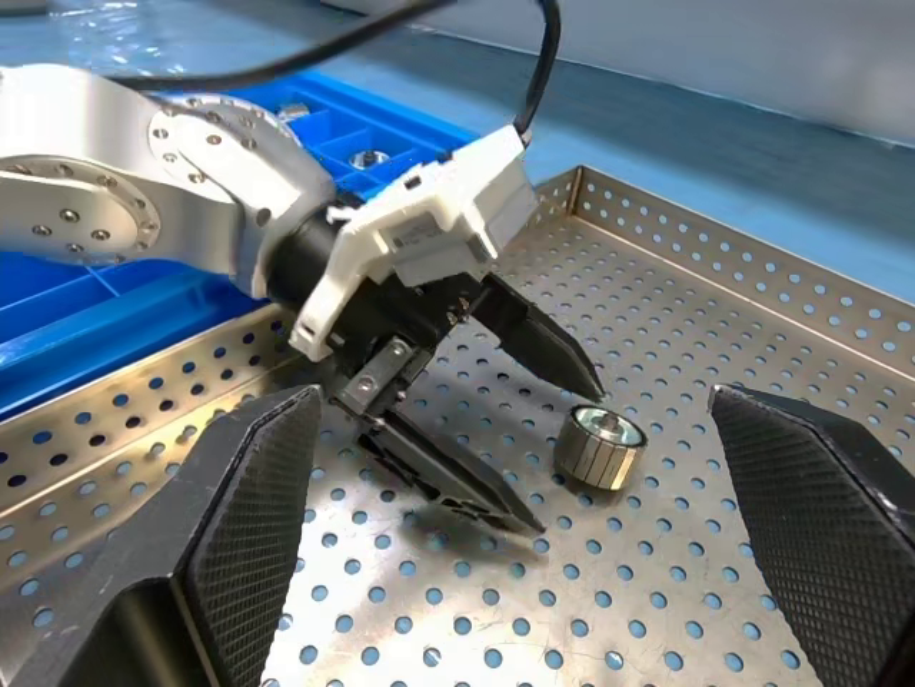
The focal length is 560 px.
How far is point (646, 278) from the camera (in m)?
0.36
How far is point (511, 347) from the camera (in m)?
0.25
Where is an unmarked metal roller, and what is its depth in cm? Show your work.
Location: (598, 447)
Opposite edges: (563, 429), (633, 464)
Span in pixels = √((633 - 563)² + (464 - 429)²) = 78 px
Physical span ≈ 3.1 cm
Depth = focal length · physical span / span in pixels = 560 · 3.1 / 78 = 22.3 cm
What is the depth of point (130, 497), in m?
0.22
